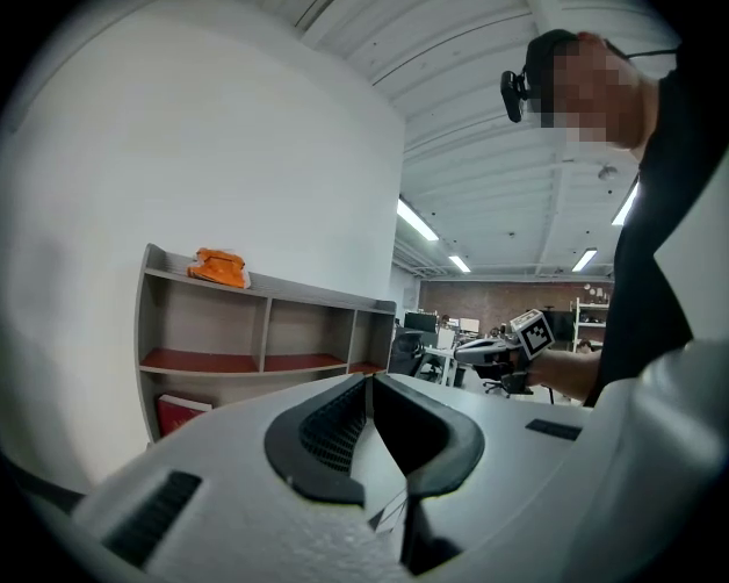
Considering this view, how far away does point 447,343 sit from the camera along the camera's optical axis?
260.6 centimetres

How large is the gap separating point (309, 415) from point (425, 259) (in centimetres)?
474.2

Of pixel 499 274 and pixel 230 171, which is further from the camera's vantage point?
pixel 499 274

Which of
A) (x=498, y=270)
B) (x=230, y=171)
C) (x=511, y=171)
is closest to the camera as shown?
(x=230, y=171)

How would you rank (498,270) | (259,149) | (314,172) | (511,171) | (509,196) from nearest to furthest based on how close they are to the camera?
(259,149)
(314,172)
(511,171)
(509,196)
(498,270)

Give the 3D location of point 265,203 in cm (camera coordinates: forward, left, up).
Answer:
(51.3, 33.8, 29.7)

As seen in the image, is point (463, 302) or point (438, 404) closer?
point (438, 404)

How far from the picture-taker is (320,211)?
67.0 centimetres

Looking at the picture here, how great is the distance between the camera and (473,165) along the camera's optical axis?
1.49m

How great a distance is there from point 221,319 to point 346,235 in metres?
0.59

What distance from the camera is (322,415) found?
0.07 meters

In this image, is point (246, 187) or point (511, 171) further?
point (511, 171)

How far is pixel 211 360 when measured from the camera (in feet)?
1.24

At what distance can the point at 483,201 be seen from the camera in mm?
2014

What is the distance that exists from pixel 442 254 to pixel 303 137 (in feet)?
13.98

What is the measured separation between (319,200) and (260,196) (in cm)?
24.0

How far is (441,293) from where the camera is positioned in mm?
5064

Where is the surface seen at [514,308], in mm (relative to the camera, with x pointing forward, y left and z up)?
(3954, -4164, -486)

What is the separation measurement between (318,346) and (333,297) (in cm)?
21.2

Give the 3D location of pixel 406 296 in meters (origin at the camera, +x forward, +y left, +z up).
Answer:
(4.732, -1.166, -0.146)

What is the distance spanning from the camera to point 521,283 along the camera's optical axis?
12.931 feet

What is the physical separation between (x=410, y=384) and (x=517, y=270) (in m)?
5.60

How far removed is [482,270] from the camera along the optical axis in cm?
430.8
